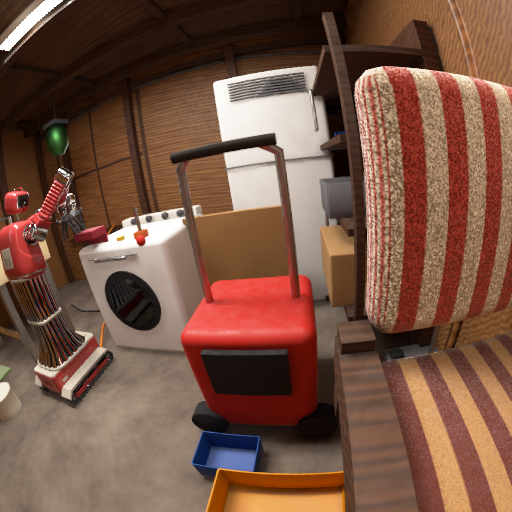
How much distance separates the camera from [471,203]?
329 millimetres

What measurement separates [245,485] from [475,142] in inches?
51.13

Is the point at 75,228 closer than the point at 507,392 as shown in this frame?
No

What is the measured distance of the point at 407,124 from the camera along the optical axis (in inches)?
12.14

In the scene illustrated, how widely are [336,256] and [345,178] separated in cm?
57.2

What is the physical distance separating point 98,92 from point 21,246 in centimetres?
258.7

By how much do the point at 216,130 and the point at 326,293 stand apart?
6.465ft

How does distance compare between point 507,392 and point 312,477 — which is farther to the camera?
point 312,477

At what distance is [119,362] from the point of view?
1620mm

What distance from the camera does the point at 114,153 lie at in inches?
106.36

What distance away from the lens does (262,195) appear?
5.995ft

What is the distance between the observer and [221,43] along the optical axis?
1935 millimetres

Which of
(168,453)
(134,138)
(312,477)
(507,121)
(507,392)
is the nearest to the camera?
(507,121)

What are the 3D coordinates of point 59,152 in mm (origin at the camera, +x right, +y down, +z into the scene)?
(-2088, -1100, 2000)

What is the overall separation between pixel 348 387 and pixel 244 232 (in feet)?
4.454

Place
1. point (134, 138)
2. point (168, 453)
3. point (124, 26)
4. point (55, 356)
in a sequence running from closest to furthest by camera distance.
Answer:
point (168, 453), point (55, 356), point (124, 26), point (134, 138)

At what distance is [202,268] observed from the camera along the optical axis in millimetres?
992

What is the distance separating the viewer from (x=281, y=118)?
1.605 metres

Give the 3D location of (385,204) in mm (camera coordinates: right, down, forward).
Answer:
(210, -83, 373)

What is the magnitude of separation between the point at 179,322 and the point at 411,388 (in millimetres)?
1428

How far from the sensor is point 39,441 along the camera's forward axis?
851 millimetres

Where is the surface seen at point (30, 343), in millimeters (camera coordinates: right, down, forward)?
(-1953, 758, 1513)
